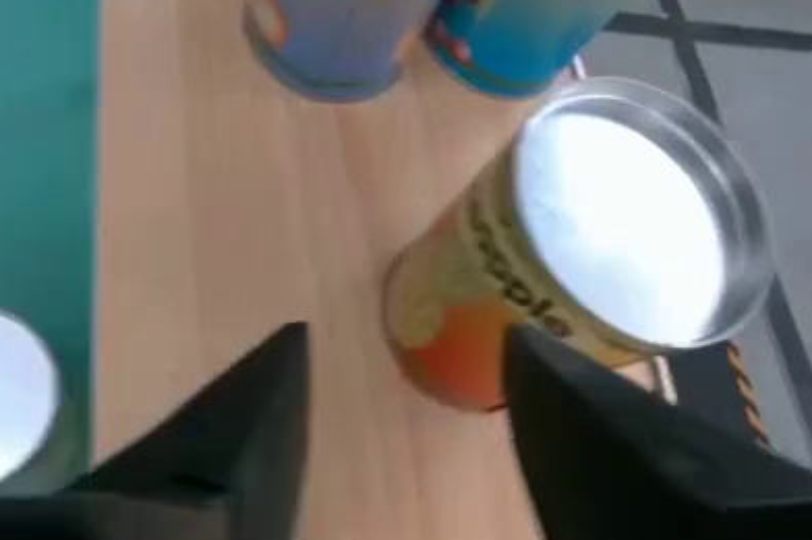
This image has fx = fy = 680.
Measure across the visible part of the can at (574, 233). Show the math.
Actual size ≈ 11.0 cm
Edges: (386, 290), (751, 181)
Size in the image = √((751 − 386)² + (290 − 181)²) = 381 px
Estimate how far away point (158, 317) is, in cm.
21.2
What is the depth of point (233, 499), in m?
0.061
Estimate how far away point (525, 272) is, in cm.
15.1
